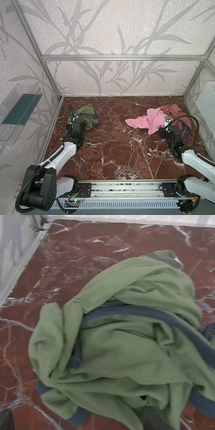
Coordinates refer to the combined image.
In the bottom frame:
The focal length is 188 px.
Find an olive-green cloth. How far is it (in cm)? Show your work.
Pixel: (127, 349)
Opposite edges: (49, 409), (200, 321)
Size in pixels = sqrt((200 - 49)^2 + (409 - 321)^2) = 175 px
Physical size ≈ 19.9 cm
Depth = focal length * physical size / size in pixels = 188 * 19.9 / 175 = 21.4 cm
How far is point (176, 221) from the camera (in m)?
0.415
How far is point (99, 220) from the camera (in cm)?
43.7
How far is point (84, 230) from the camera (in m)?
0.425
